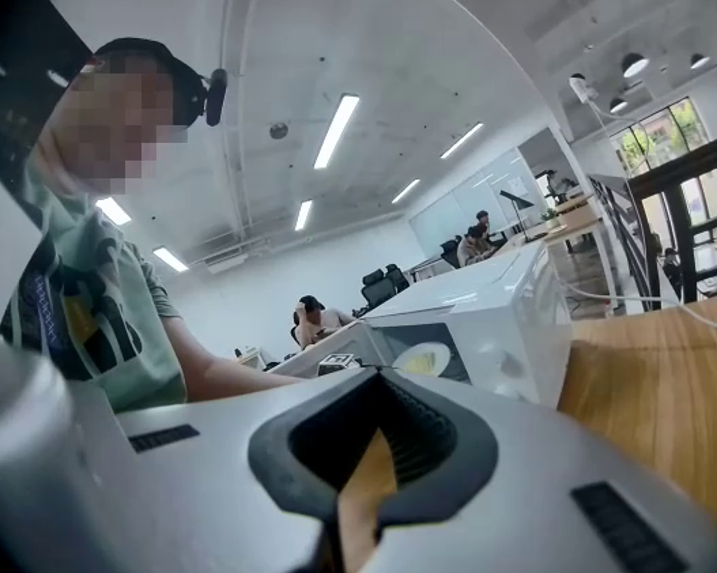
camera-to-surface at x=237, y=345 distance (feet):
14.8
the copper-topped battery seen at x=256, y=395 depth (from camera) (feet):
not in frame
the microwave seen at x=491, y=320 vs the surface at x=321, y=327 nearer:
microwave seen at x=491, y=320
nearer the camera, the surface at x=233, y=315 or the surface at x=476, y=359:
surface at x=476, y=359
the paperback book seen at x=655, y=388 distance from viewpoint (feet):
no paperback book in view
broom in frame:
no
